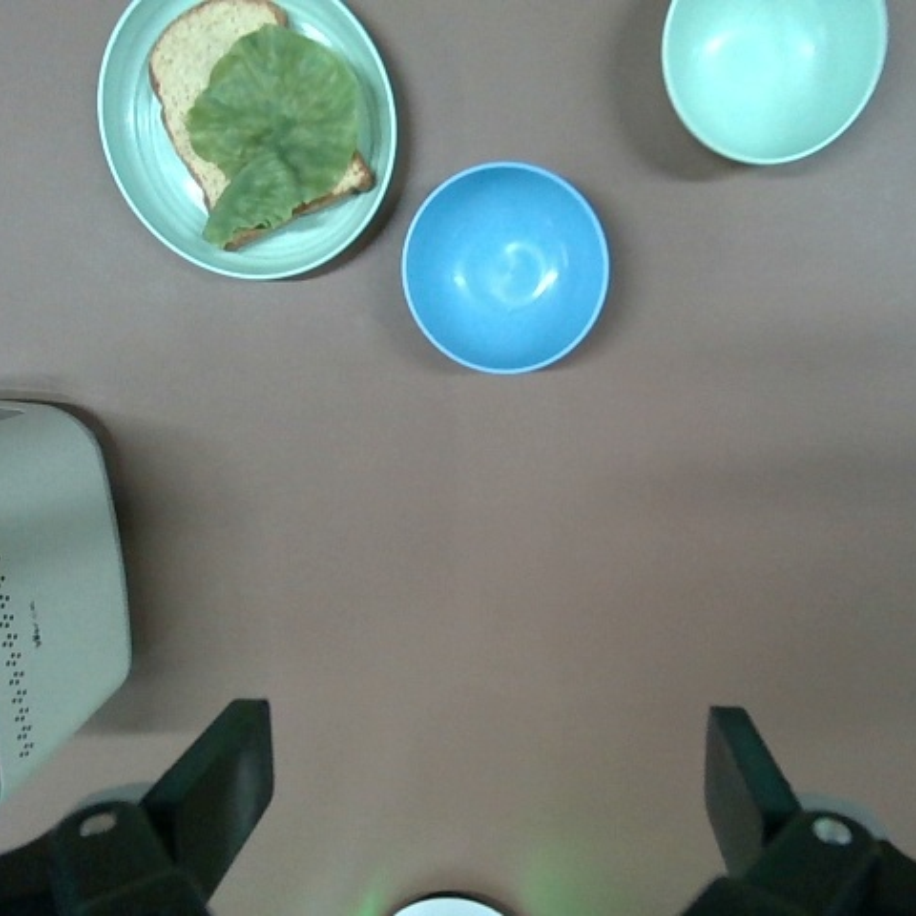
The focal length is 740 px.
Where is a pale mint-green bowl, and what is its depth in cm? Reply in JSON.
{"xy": [770, 77], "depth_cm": 48.8}
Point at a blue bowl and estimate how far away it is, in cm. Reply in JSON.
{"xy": [506, 262], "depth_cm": 52.2}
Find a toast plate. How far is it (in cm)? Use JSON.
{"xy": [159, 189], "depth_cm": 51.1}
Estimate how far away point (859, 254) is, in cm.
52.9
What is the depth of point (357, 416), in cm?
56.5
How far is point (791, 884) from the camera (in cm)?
9.1
